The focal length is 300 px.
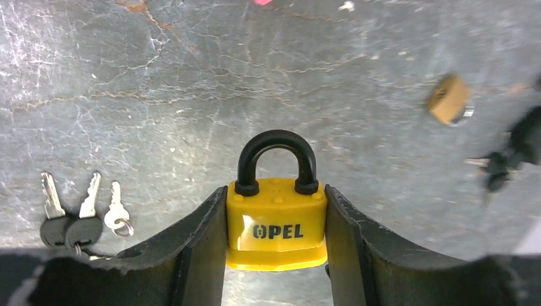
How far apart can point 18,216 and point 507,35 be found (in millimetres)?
413

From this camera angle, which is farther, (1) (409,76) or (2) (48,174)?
(1) (409,76)

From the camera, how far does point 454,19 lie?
0.800 ft

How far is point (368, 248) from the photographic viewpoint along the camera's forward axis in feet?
0.251

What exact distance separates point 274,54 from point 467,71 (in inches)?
7.58

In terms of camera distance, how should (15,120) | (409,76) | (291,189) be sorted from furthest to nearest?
(409,76) > (15,120) > (291,189)

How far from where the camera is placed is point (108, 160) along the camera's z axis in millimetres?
197

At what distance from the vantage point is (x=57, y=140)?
0.182 metres

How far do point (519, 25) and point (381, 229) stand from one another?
0.992 ft

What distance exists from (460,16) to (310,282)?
0.949ft

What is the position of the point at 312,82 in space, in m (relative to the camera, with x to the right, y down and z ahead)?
(0.031, -0.052, 0.223)

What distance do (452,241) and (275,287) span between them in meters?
0.259

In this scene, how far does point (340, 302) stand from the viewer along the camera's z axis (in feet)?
0.340

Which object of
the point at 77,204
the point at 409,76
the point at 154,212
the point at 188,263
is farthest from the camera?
the point at 409,76

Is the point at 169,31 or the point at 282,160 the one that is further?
the point at 282,160

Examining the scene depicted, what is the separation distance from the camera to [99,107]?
182 millimetres

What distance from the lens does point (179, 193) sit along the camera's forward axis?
0.224 metres

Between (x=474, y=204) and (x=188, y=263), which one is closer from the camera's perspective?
(x=188, y=263)

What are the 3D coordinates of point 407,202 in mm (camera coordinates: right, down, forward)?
(150, 54, 325)

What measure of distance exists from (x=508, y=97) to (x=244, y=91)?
0.947 feet

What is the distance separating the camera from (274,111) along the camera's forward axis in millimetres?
223

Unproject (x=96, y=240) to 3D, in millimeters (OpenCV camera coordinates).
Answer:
(-120, 60, 211)

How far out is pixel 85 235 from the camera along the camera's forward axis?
0.667ft
